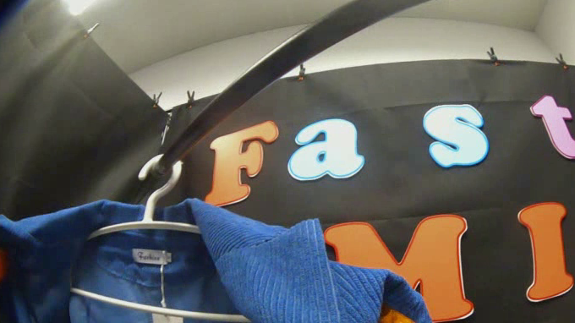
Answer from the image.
For the spot at 151,41 and the rail at pixel 355,13, which is farther from the camera?
[1] the rail at pixel 355,13
[2] the spot at 151,41

[2] the spot at 151,41

which is deeper the spot at 358,148 or the spot at 223,164
[1] the spot at 358,148
[2] the spot at 223,164

[2] the spot at 223,164

The spot at 172,38: more than 200 inches from the lens or not?
[1] No
[2] Yes

[1] No

Tell me the distance from the viewpoint to the spot at 303,218.
[1] 26.4 inches
[2] 15.2 inches

[1] 26.4 inches

